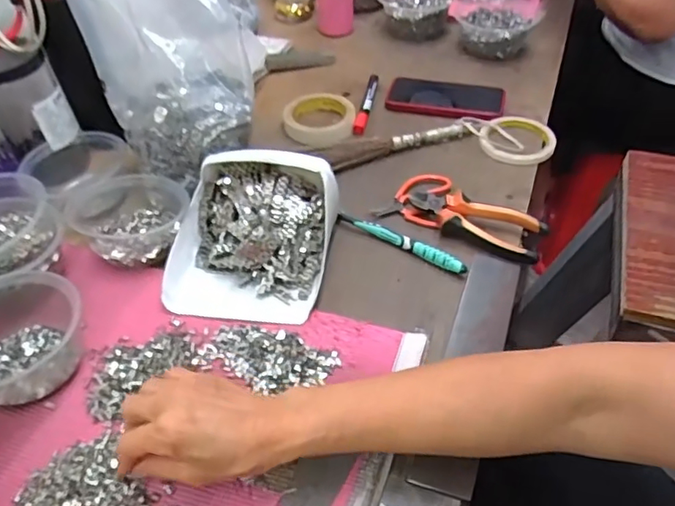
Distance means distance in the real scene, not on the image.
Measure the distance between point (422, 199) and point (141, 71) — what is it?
0.344 m

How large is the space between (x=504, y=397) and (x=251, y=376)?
217mm

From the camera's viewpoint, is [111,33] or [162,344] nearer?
[162,344]

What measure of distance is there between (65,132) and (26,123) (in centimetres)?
5.1

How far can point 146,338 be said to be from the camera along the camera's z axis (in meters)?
0.519

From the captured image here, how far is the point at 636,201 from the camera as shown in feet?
2.186

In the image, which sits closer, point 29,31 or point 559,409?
point 559,409

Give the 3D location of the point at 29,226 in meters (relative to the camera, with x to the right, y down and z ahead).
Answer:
(-0.293, -0.025, 0.541)

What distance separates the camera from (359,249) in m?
0.592

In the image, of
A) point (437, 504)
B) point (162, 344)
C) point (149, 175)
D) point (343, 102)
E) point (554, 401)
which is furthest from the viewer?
point (343, 102)

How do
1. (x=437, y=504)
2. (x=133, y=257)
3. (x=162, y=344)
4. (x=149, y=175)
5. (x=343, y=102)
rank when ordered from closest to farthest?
1. (x=437, y=504)
2. (x=162, y=344)
3. (x=133, y=257)
4. (x=149, y=175)
5. (x=343, y=102)

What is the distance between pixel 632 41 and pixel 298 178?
0.762m

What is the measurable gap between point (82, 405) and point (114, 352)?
0.171 ft

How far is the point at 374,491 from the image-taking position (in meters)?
0.406

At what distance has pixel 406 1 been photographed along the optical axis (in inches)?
37.63

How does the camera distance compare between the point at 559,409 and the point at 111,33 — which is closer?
the point at 559,409

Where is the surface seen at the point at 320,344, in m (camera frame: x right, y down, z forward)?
(-0.015, 0.082, 0.496)

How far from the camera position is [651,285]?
0.574 meters

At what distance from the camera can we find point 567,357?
1.204 feet

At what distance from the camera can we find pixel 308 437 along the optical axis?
0.376m

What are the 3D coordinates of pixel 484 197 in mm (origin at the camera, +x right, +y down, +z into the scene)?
(174, -65, 636)

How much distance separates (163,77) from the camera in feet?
2.040
